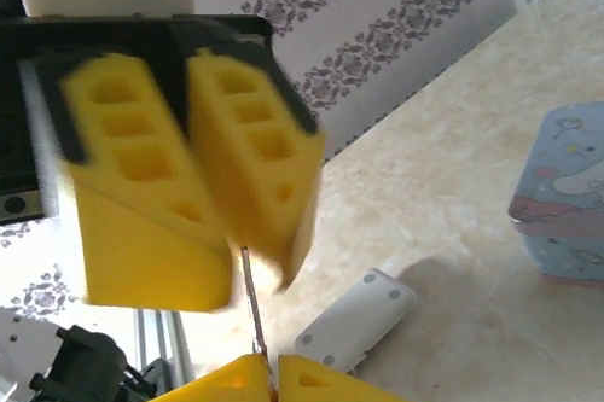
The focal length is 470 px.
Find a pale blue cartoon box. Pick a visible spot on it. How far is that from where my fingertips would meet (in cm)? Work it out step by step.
Where the fingertips would meet: at (274, 377), depth ≈ 9.4 cm
Pale blue cartoon box: at (582, 203), depth ≈ 31.4 cm
Ahead = object depth - fingertip depth = 31.4 - 9.4 = 22.0 cm
Right of the fingertips ≈ 20.9 cm
Down from the fingertips ≈ -3.2 cm
Distance = sqrt(ahead^2 + right^2 + down^2) = sqrt(22.0^2 + 20.9^2 + (-3.2)^2) = 30.5 cm
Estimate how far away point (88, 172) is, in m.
0.086
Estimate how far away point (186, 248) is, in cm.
8.5
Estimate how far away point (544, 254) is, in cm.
34.6
